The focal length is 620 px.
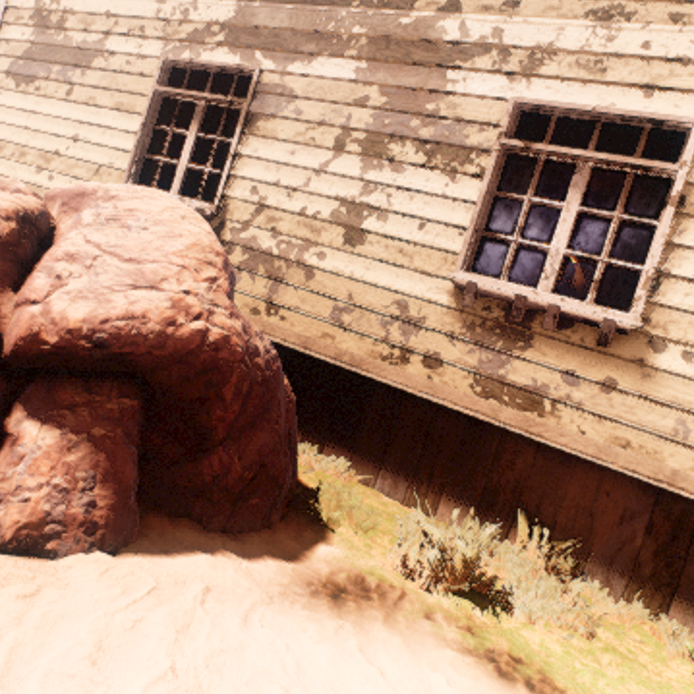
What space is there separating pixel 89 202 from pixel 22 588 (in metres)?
2.37

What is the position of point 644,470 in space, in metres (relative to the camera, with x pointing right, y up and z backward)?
(1.98, -0.81, -4.03)

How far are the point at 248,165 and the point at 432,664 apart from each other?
4.70 metres

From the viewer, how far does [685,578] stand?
4.06 m

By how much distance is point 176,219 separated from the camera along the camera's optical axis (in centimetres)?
398

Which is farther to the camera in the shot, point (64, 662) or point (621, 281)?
point (621, 281)

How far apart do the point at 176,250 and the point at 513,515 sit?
3.06 metres

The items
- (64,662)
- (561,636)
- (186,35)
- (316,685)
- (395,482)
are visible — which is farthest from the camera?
(186,35)

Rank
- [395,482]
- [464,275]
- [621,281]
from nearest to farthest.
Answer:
1. [621,281]
2. [464,275]
3. [395,482]

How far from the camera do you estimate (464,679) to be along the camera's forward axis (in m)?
2.80

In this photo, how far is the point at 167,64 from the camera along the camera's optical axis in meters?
6.72

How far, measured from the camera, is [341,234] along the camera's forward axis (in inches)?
214

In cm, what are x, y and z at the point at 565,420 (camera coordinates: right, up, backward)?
(158, -52, -440)

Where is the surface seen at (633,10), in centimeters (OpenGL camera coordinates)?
(213, 250, -439)

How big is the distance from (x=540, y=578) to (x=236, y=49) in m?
5.58

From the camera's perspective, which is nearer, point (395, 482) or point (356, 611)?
point (356, 611)

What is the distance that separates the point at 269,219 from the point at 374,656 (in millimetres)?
4075

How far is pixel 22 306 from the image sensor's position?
10.3ft

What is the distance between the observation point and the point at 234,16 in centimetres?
627

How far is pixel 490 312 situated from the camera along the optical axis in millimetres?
4727

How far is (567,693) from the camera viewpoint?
295cm

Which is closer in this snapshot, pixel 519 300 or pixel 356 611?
pixel 356 611

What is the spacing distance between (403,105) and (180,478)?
358cm
